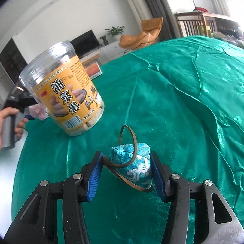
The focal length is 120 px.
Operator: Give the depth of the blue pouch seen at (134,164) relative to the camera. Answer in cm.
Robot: approximately 9.3 cm
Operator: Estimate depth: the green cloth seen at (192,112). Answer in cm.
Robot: approximately 14.2 cm
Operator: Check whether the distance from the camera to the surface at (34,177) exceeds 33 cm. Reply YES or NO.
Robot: NO
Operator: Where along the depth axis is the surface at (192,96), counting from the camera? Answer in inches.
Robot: approximately 6.3 in
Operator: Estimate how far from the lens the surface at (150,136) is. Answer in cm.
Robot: approximately 14.9 cm
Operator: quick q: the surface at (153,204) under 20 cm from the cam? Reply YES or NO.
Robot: YES
